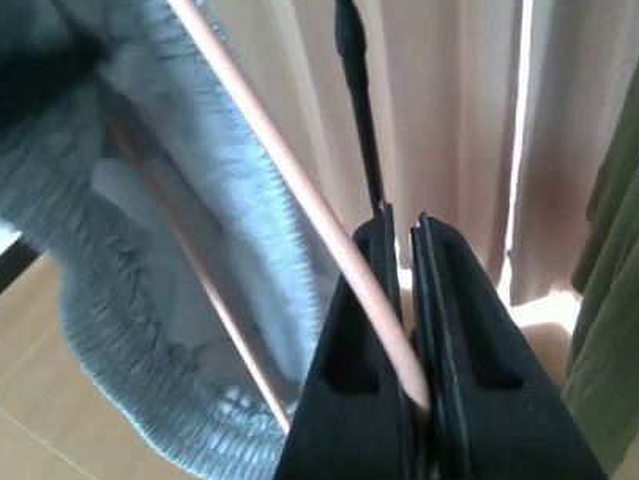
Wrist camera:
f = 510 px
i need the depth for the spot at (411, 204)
1.115 m.
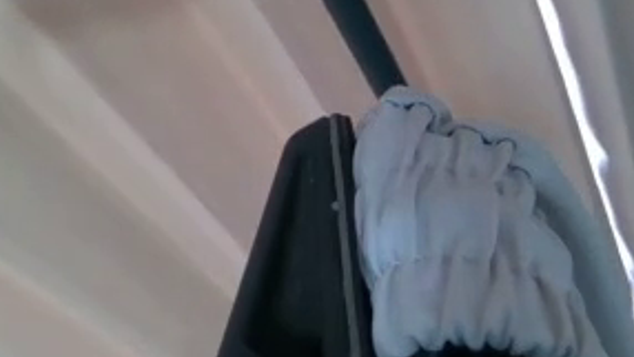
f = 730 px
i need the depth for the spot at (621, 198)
0.854 m.
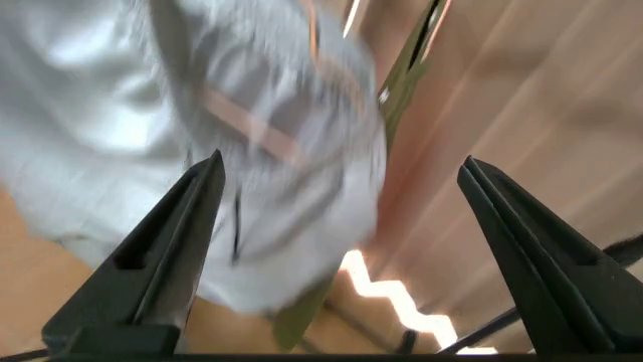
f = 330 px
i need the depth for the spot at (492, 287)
1.014 m.
